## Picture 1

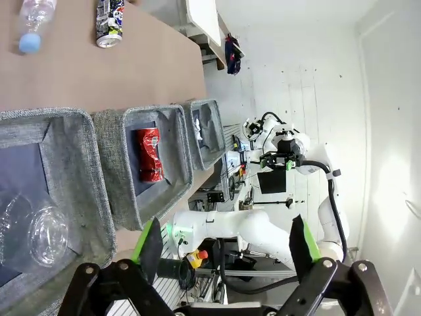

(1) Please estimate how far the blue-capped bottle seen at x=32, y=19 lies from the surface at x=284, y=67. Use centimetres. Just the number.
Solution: 346.1
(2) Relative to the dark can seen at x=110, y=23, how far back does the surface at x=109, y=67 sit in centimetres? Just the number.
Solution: 6.2
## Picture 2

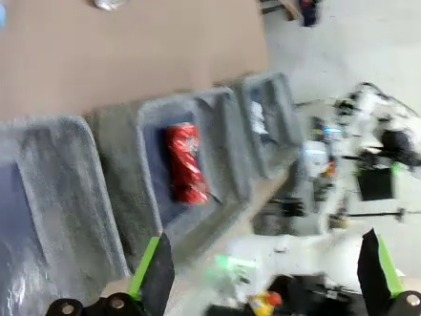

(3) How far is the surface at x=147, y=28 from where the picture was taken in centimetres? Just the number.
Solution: 52.3
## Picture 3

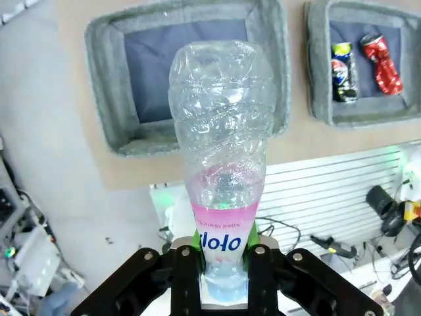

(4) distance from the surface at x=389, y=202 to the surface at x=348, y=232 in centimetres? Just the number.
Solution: 20.9
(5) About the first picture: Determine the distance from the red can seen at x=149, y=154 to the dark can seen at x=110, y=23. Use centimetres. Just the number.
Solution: 28.9
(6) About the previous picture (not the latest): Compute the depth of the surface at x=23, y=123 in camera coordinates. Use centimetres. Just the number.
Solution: 24.2
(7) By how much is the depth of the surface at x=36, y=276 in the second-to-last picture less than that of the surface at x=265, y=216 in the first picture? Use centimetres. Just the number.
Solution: 57.2
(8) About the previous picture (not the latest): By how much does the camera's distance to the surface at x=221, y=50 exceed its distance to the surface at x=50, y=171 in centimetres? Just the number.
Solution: 41.2
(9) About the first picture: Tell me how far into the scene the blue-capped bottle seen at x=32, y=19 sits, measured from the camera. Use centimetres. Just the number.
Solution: 20.7
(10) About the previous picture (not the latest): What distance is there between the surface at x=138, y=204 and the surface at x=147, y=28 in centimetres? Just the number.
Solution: 29.1
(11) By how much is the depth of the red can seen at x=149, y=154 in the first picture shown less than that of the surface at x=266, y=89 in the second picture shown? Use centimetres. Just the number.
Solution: 40.2
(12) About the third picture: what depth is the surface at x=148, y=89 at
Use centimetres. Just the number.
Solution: 38.6
